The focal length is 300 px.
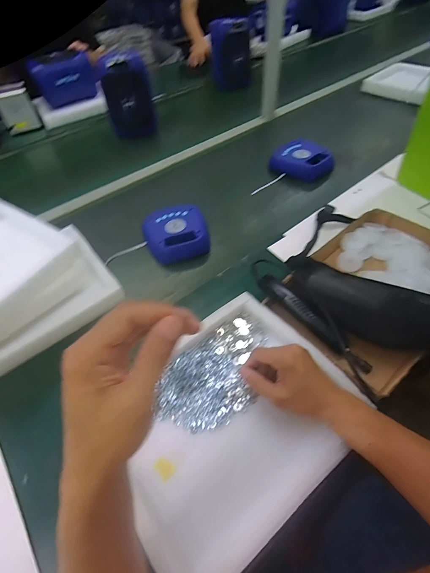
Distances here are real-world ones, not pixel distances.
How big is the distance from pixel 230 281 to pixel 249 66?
119.4cm

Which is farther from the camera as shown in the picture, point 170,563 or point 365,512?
point 365,512

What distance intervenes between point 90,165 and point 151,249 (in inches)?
29.73

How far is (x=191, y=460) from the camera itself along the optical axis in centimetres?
43.6

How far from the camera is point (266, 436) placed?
44.9 centimetres

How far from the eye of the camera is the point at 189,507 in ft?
1.312

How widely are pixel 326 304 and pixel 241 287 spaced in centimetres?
16.7

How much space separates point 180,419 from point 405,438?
0.313 metres

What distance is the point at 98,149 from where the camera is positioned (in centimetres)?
123.1

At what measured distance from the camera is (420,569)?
423mm

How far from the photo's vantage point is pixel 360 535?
480 mm

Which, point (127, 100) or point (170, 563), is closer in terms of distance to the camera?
point (170, 563)

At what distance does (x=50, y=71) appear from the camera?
49.24 inches

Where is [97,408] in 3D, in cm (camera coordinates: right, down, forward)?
(-8.2, 8.5, 21.0)

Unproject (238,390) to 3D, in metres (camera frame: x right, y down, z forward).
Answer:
(0.039, 0.170, 0.492)

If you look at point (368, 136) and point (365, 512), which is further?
point (368, 136)

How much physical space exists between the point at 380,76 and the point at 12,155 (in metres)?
1.552

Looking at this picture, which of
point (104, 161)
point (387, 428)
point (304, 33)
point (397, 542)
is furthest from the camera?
point (304, 33)

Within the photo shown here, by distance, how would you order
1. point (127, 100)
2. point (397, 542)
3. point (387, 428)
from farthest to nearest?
point (127, 100) > point (397, 542) > point (387, 428)

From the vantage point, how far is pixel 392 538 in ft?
1.511

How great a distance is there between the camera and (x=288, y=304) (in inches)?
22.48

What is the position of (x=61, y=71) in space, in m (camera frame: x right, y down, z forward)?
(-0.651, -0.910, 1.268)

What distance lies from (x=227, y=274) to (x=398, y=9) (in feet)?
8.337
